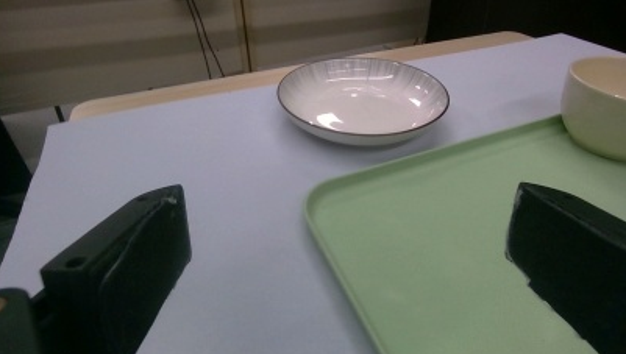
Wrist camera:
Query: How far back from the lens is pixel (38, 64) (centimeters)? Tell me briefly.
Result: Along the camera's viewing axis, pixel (38, 64) is 124.7 centimeters out.
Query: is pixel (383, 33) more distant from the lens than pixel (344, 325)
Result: yes
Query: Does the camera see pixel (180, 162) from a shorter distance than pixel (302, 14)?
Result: yes
